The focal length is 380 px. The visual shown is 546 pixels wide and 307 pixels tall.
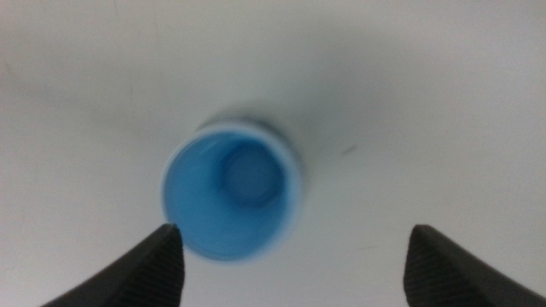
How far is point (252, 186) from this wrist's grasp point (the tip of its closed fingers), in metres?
0.145

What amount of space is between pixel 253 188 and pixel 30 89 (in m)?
0.170

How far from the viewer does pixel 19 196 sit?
0.908ft

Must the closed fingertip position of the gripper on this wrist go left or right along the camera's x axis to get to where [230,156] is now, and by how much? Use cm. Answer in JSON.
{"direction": "left", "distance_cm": 3.2}

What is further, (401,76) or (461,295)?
(401,76)

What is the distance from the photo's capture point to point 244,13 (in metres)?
0.255

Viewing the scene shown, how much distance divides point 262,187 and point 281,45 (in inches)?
3.77

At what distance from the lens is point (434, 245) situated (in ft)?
0.333

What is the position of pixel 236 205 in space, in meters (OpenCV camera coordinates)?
(-0.021, 0.035, 0.264)

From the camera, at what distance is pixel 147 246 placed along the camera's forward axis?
0.100 metres

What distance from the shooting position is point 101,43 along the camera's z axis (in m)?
0.262

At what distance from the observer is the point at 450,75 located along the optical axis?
0.250 m

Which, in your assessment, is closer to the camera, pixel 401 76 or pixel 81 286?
pixel 81 286

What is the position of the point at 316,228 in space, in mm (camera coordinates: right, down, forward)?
(34, 50, 265)

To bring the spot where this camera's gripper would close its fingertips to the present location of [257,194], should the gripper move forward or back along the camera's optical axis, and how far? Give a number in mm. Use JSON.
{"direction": "forward", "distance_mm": 144}

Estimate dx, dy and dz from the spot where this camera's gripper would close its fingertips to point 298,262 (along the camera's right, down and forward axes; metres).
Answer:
(0.014, 0.042, 0.148)

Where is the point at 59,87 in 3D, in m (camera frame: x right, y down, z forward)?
(-0.144, -0.047, 0.268)

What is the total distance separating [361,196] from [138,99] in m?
0.166

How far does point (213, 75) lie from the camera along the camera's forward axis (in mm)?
261

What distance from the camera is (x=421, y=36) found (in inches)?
9.79

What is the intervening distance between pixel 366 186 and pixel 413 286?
151 mm

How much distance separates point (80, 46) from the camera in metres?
0.263

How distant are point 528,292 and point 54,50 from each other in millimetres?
290

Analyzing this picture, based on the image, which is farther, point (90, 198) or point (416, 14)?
point (90, 198)

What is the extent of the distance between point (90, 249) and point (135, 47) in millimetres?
145
